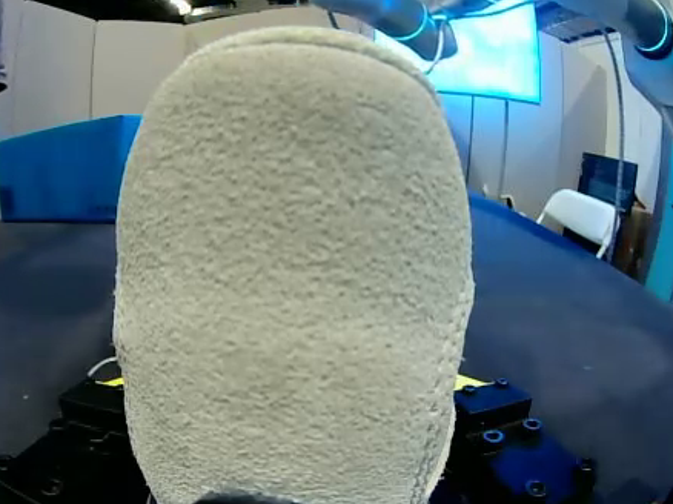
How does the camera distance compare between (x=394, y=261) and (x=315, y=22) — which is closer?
(x=394, y=261)

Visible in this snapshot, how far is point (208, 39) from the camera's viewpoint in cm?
212.7

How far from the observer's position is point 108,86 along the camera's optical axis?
178.7 cm

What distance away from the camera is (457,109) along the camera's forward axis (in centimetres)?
202.2

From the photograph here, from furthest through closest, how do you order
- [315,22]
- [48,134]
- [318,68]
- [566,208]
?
[315,22], [566,208], [48,134], [318,68]

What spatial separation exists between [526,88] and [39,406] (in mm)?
2020

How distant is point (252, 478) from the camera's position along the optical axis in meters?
0.04

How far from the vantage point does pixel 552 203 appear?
1.18 meters

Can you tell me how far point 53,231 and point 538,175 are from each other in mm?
2677

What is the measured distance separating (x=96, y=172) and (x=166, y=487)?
423 mm

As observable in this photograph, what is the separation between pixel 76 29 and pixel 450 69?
8.465 feet

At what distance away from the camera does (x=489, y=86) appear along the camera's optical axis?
152.7 centimetres

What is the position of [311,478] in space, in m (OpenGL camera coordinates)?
(-0.003, -0.036, -0.042)

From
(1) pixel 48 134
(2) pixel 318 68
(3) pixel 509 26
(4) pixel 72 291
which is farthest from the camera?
(3) pixel 509 26

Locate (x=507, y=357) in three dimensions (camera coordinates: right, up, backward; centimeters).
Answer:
(10.4, -6.2, -16.9)

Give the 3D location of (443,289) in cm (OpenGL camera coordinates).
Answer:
(1.7, -0.6, -5.0)

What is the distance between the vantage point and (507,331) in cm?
19.5

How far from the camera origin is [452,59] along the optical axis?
62.52 inches

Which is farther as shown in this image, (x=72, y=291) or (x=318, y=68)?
(x=72, y=291)

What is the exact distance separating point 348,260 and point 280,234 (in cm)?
1.0

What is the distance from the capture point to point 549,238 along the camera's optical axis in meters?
0.42

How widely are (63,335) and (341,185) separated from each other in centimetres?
19.9
